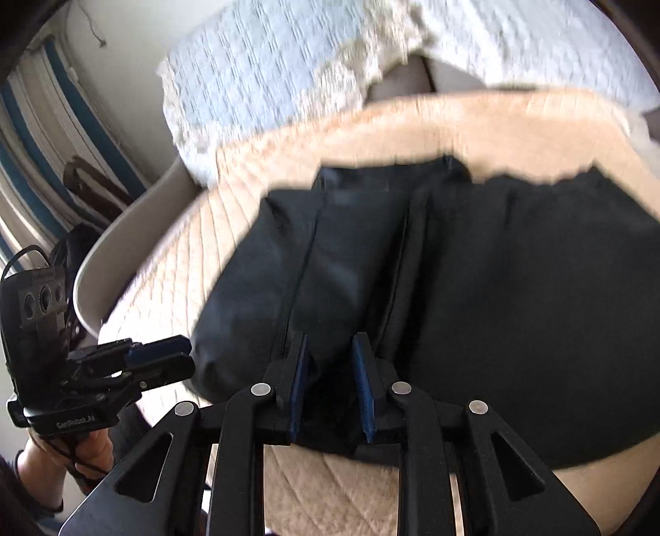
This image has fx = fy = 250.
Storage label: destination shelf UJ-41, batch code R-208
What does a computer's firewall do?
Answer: Filters network traffic
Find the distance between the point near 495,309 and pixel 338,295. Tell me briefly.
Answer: 101 mm
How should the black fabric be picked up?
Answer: Pinch a fold or edge gently
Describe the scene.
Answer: A black garment lies on a quilted peach-beige cover, with a pale blue lace-trimmed textile behind it. Dark gripper jaws reach in from the bottom, and at the left a person's hand holds another black gripper device.
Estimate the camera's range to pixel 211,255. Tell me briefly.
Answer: 343 mm, roughly.
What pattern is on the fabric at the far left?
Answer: Vertical-looking stripes
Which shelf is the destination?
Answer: UJ-41
